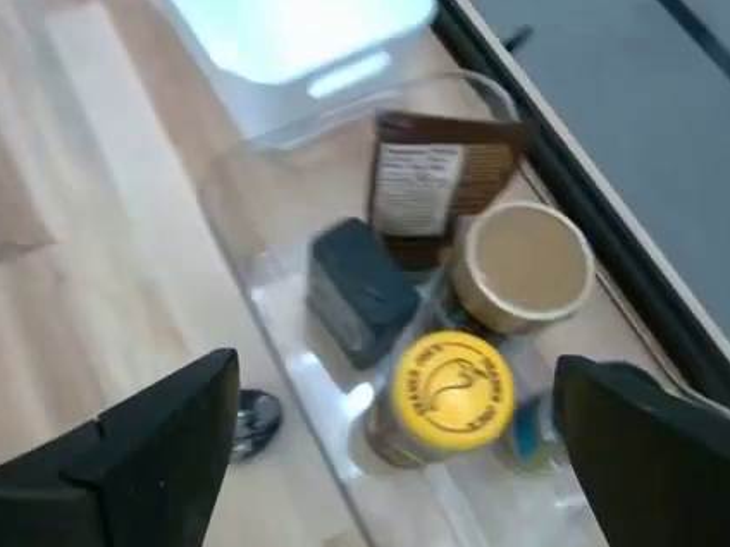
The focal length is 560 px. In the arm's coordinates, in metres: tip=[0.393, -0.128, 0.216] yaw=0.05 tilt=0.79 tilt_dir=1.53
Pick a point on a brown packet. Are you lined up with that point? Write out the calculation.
Brown packet: at (438, 176)
Spot straight below the gripper: (329, 476)
Gap right in the image ≈ 0.048 m
Gap up in the image ≈ 0.137 m
Image right, in the arm's axes = (cos(yaw), sin(yaw)) = (cos(0.05), sin(0.05)) = (0.999, 0.050)
Image up, in the arm's axes = (-sin(yaw), cos(yaw)) = (-0.050, 0.999)
Move = gap right × image right + gap up × image up = 0.048 × (0.999, 0.050) + 0.137 × (-0.050, 0.999) = (0.041, 0.139) m
New position = tip + move = (0.393, -0.128) + (0.041, 0.139) = (0.434, 0.011) m
Length of the move = √(0.041² + 0.139²) = 0.145 m
Lined up (within 0.02 m)? 0.145 ≥ 0.02, so no
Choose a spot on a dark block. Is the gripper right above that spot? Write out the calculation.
Dark block: at (362, 298)
Spot straight below the gripper: (329, 476)
Gap right in the image ≈ 0.010 m
Gap up in the image ≈ 0.074 m
Image right, in the arm's axes = (cos(yaw), sin(yaw)) = (cos(0.05), sin(0.05)) = (0.999, 0.050)
Image up, in the arm's axes = (-sin(yaw), cos(yaw)) = (-0.050, 0.999)
Move = gap right × image right + gap up × image up = 0.010 × (0.999, 0.050) + 0.074 × (-0.050, 0.999) = (0.006, 0.074) m
New position = tip + move = (0.393, -0.128) + (0.006, 0.074) = (0.399, -0.054) m
Length of the move = √(0.006² + 0.074²) = 0.074 m
Lined up (within 0.02 m)? 0.074 ≥ 0.02, so no
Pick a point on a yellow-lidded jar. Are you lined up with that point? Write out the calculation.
Yellow-lidded jar: at (451, 391)
Spot straight below the gripper: (329, 476)
Gap right in the image ≈ 0.042 m
Gap up in the image ≈ 0.023 m
Image right, in the arm's axes = (cos(yaw), sin(yaw)) = (cos(0.05), sin(0.05)) = (0.999, 0.050)
Image up, in the arm's axes = (-sin(yaw), cos(yaw)) = (-0.050, 0.999)
Move = gap right × image right + gap up × image up = 0.042 × (0.999, 0.050) + 0.023 × (-0.050, 0.999) = (0.041, 0.025) m
New position = tip + move = (0.393, -0.128) + (0.041, 0.025) = (0.434, -0.103) m
Length of the move = √(0.041² + 0.025²) = 0.048 m
Lined up (within 0.02 m)? 0.048 ≥ 0.02, so no
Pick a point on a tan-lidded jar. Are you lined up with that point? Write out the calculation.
Tan-lidded jar: at (527, 262)
Spot straight below the gripper: (329, 476)
Gap right in the image ≈ 0.080 m
Gap up in the image ≈ 0.081 m
Image right, in the arm's axes = (cos(yaw), sin(yaw)) = (cos(0.05), sin(0.05)) = (0.999, 0.050)
Image up, in the arm's axes = (-sin(yaw), cos(yaw)) = (-0.050, 0.999)
Move = gap right × image right + gap up × image up = 0.080 × (0.999, 0.050) + 0.081 × (-0.050, 0.999) = (0.076, 0.085) m
New position = tip + move = (0.393, -0.128) + (0.076, 0.085) = (0.469, -0.043) m
Length of the move = √(0.076² + 0.085²) = 0.114 m
Lined up (within 0.02 m)? 0.114 ≥ 0.02, so no
